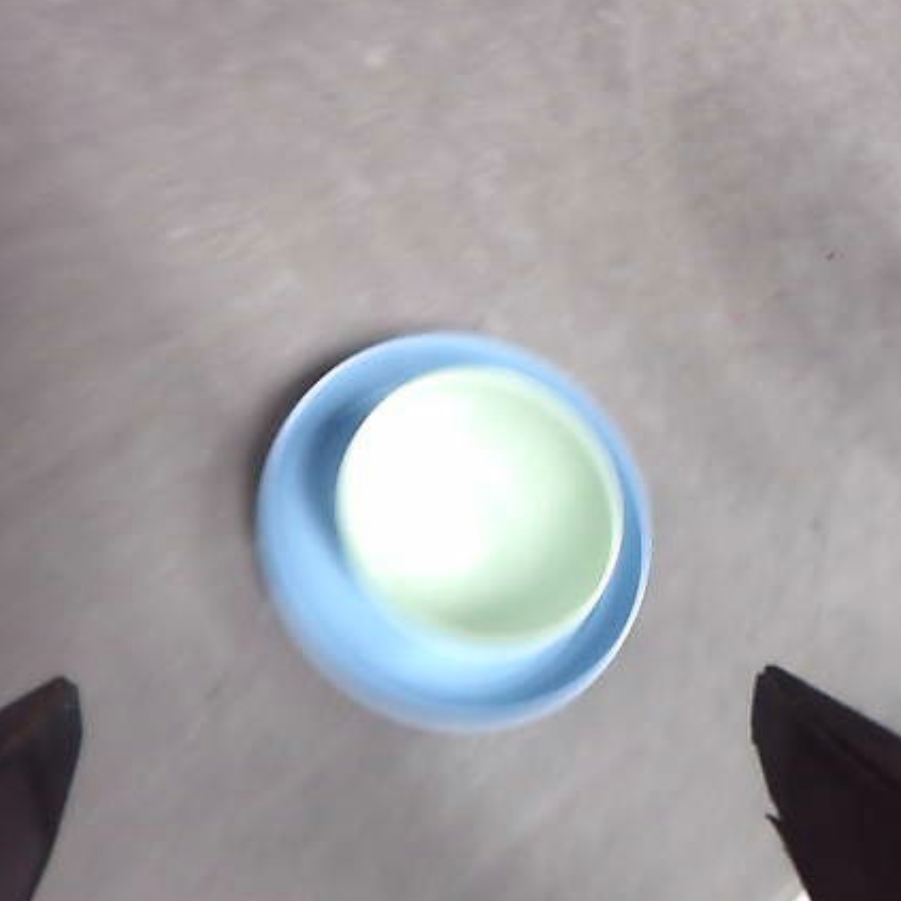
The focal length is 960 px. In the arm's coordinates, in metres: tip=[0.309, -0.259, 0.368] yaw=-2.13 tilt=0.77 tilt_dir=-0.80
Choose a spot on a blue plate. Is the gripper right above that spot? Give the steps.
Blue plate: pixel (431, 684)
Where the gripper would land: (253, 814)
Gap right in the image ≈ 0.080 m
Gap up in the image ≈ 0.058 m
Image right, in the arm's axes = (cos(yaw), sin(yaw)) = (cos(-2.13), sin(-2.13)) = (-0.531, -0.848)
Image up, in the arm's axes = (-sin(yaw), cos(yaw)) = (0.848, -0.531)
Move = gap right × image right + gap up × image up = 0.080 × (-0.531, -0.848) + 0.058 × (0.848, -0.531) = (0.007, -0.099) m
New position = tip + move = (0.309, -0.259) + (0.007, -0.099) = (0.316, -0.358) m
Length of the move = √(0.007² + (-0.099)²) = 0.099 m
Lined up (within 0.02 m)? 0.099 ≥ 0.02, so no
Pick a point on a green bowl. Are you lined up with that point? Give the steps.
Green bowl: pixel (478, 499)
Where the gripper would land: (253, 814)
Gap right in the image ≈ 0.106 m
Gap up in the image ≈ 0.155 m
Image right, in the arm's axes = (cos(yaw), sin(yaw)) = (cos(-2.13), sin(-2.13)) = (-0.531, -0.848)
Image up, in the arm's axes = (-sin(yaw), cos(yaw)) = (0.848, -0.531)
Move = gap right × image right + gap up × image up = 0.106 × (-0.531, -0.848) + 0.155 × (0.848, -0.531) = (0.075, -0.172) m
New position = tip + move = (0.309, -0.259) + (0.075, -0.172) = (0.384, -0.431) m
Length of the move = √(0.075² + (-0.172)²) = 0.188 m
Lined up (within 0.02 m)? 0.188 ≥ 0.02, so no
